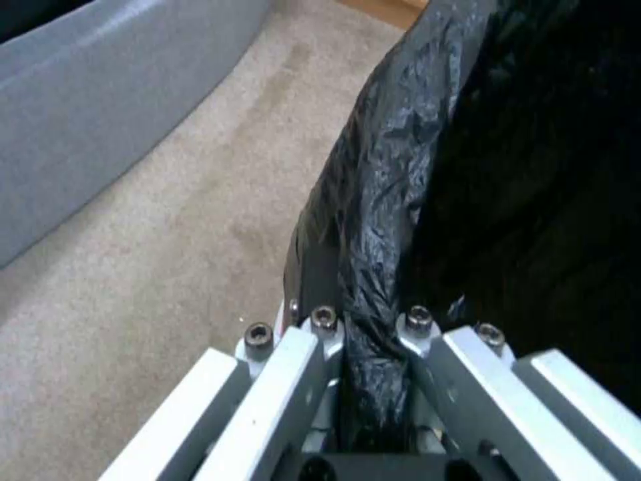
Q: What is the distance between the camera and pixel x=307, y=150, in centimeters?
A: The camera is 61.6 cm from pixel x=307, y=150.
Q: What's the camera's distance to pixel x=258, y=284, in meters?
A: Approximately 0.480 m.
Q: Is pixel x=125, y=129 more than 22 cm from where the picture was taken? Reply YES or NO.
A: YES.
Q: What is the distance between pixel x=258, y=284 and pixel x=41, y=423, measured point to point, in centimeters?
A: Around 27.6 cm.
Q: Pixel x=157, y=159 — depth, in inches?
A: Maybe 22.2 in.
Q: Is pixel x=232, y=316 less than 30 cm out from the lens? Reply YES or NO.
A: NO.
